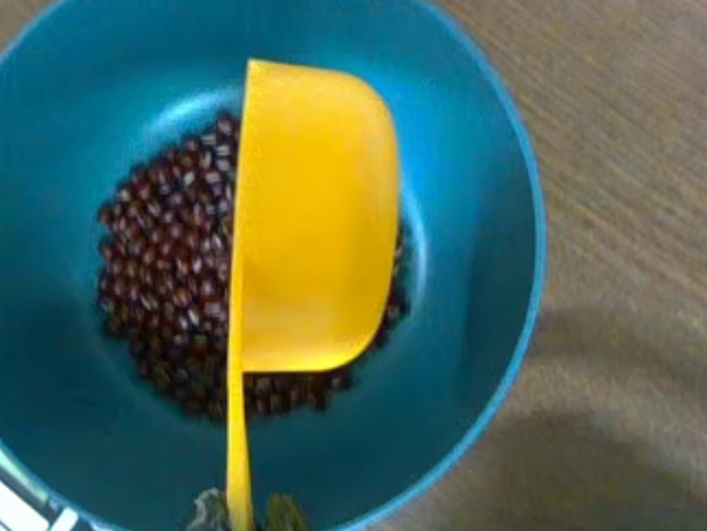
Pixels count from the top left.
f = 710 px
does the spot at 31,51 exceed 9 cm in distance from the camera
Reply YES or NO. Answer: YES
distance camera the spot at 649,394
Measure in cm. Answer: The spot at 649,394 sits about 29 cm away.
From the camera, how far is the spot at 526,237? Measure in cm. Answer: 19 cm, roughly.
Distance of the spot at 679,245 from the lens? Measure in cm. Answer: I'd estimate 29 cm.
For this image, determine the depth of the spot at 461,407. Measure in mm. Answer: About 195 mm.
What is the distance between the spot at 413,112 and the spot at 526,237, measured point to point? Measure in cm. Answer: Somewhere around 6 cm.
